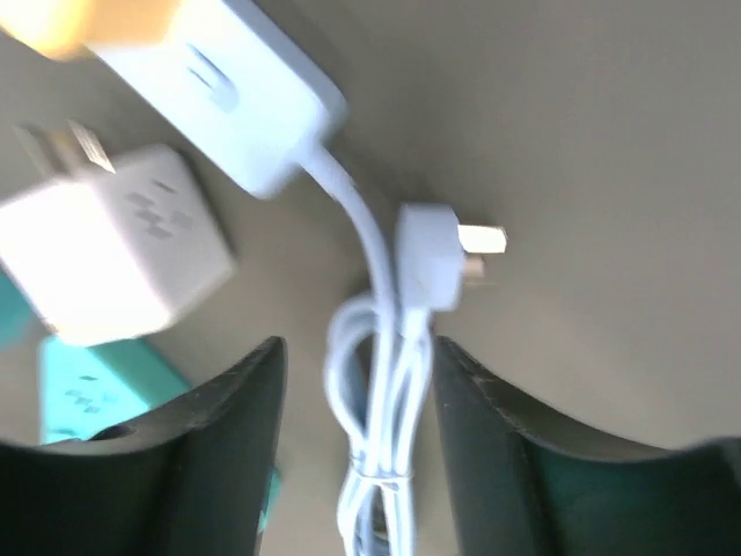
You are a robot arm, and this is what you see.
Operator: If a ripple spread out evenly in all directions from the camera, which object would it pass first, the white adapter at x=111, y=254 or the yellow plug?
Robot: The yellow plug.
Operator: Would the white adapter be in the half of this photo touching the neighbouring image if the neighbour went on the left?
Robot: Yes.
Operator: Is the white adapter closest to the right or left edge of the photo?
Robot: Left.
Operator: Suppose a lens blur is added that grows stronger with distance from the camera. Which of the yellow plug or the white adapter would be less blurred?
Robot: The yellow plug.
